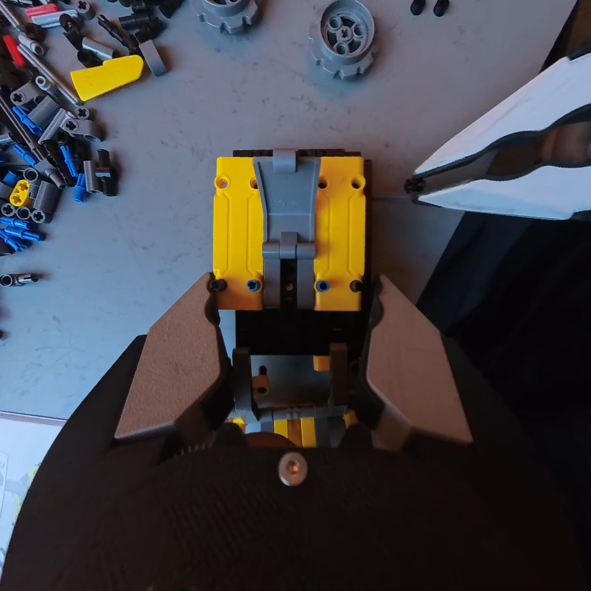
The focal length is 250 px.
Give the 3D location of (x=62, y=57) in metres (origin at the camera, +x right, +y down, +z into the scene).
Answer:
(-0.130, -0.133, 0.139)

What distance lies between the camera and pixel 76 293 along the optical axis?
0.147 meters

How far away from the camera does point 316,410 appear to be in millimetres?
128

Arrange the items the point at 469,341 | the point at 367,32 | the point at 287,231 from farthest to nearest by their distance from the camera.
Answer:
the point at 469,341 → the point at 367,32 → the point at 287,231

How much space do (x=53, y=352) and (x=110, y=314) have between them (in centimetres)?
4.0

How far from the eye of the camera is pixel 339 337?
5.00 inches

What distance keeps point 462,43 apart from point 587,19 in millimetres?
92

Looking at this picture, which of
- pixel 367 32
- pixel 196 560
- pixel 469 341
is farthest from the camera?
pixel 469 341

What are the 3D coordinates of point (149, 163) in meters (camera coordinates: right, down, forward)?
(-0.086, -0.077, 0.145)

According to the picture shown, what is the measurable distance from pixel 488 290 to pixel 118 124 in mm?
319

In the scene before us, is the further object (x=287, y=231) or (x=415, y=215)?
(x=415, y=215)

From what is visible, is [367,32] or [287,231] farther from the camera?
[367,32]

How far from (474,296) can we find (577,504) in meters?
0.158

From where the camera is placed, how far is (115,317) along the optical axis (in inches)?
5.87

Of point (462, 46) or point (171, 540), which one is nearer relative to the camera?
point (171, 540)

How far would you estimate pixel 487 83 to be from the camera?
0.503 feet

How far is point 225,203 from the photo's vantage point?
0.387 ft

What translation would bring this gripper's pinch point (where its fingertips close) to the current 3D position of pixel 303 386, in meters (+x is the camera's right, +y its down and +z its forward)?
(0.005, 0.072, 0.005)

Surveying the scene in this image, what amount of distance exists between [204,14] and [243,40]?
0.022m

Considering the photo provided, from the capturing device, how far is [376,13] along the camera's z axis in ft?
0.482

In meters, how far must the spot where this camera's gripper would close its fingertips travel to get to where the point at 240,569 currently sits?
0.128

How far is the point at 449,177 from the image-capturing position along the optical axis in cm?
15.2

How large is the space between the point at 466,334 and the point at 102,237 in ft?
0.994

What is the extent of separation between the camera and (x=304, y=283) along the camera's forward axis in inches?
4.65

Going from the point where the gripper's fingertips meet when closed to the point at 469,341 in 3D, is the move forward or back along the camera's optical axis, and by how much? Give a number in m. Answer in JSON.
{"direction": "forward", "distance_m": 0.084}

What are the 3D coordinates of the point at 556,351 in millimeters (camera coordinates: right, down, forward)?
(195, 42, 186)

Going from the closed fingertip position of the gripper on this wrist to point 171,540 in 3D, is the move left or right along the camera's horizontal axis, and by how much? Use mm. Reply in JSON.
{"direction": "left", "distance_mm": 20}
